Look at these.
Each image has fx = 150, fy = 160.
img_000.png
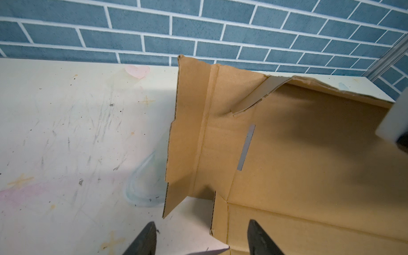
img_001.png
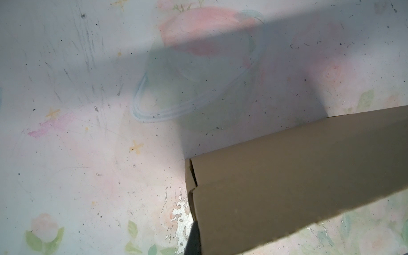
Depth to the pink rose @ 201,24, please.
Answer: Roughly 27.3 cm.
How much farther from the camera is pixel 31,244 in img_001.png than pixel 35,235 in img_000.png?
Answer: 8.3 cm.
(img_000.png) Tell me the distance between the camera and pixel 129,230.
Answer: Roughly 16.6 cm.
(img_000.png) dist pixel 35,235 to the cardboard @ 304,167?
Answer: Roughly 31.4 cm.
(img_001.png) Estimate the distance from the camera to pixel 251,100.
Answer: Roughly 28.3 cm.
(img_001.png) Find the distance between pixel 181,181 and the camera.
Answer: Roughly 26.3 cm.
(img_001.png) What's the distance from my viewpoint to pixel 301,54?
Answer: Roughly 29.7 cm.
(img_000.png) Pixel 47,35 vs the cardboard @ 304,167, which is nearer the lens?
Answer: The cardboard @ 304,167.
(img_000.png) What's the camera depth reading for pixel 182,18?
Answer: Roughly 35.1 cm.
